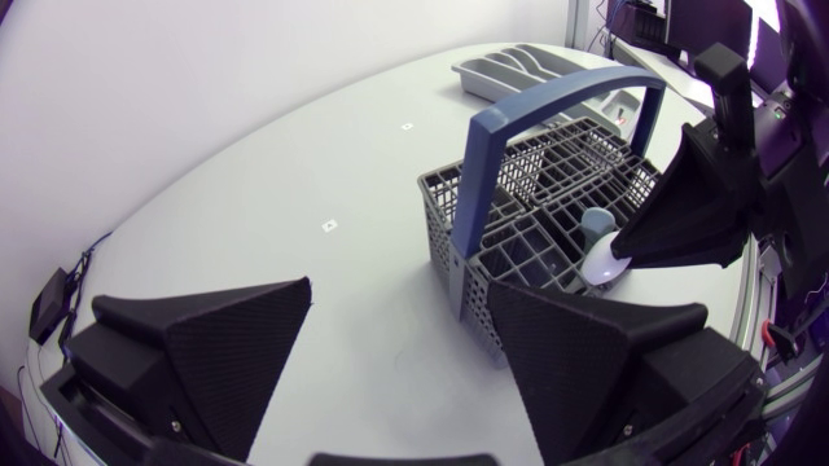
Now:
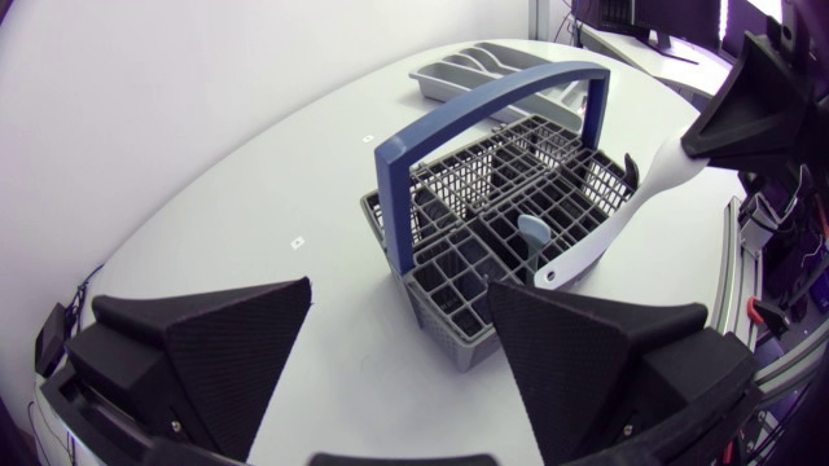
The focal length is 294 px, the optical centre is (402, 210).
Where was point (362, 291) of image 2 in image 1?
[397, 281]
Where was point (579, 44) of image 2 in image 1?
[611, 58]
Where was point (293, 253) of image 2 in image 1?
[324, 236]
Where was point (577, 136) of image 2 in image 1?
[626, 143]
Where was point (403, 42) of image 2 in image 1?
[442, 36]
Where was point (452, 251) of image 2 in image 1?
[517, 238]
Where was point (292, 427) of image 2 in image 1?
[309, 420]
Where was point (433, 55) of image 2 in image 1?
[473, 51]
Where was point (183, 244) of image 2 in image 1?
[202, 216]
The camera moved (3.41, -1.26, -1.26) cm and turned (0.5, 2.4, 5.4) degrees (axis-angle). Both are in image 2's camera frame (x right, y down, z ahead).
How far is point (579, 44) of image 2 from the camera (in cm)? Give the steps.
In image 1: (611, 58)
Lens distortion: too large to triangulate
Estimated depth ≈ 109.3 cm
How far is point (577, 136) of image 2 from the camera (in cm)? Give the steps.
In image 1: (626, 143)
Lens distortion: too large to triangulate
Estimated depth ≈ 25.3 cm
